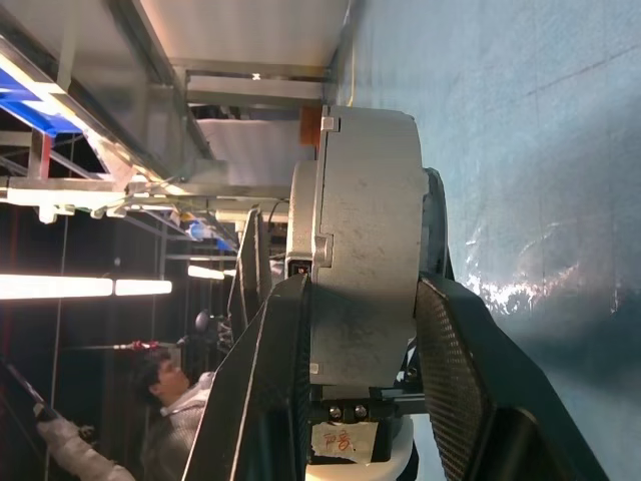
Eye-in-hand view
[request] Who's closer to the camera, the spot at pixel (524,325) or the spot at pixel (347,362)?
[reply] the spot at pixel (347,362)
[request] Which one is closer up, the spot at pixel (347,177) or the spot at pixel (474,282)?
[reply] the spot at pixel (347,177)
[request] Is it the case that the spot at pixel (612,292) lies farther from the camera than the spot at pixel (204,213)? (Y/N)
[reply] N
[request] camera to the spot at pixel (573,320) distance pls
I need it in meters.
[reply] 0.155 metres
